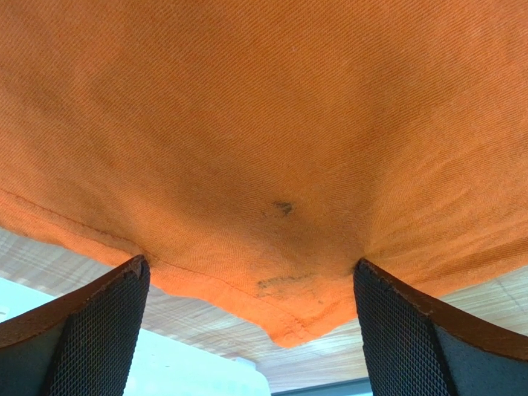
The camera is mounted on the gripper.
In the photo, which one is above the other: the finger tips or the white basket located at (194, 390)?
the finger tips
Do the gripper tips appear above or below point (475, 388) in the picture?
above
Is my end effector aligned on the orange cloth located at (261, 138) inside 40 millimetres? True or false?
false
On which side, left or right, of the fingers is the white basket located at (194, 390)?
left
